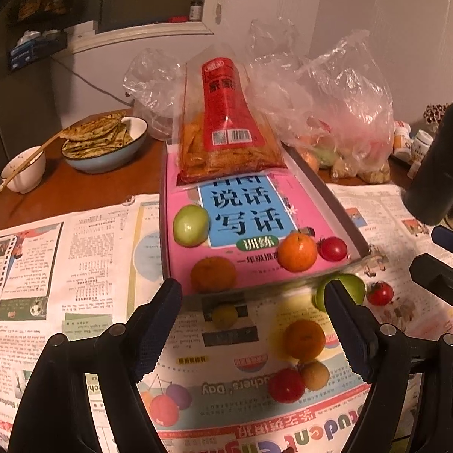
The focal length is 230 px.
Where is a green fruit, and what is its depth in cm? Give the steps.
Pixel: (192, 221)
Opposite edges: (191, 204), (191, 247)
Size in pixels = 247 - 204 = 43 px
Physical size ~ 4.6 cm
Depth = focal length * physical size / size in pixels = 230 * 4.6 / 43 = 24.6 cm
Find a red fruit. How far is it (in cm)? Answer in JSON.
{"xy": [286, 385], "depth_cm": 15.0}
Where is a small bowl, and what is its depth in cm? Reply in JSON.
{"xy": [102, 163], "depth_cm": 31.8}
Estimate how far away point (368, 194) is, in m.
0.402
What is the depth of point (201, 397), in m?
0.152
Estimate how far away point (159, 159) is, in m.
0.394
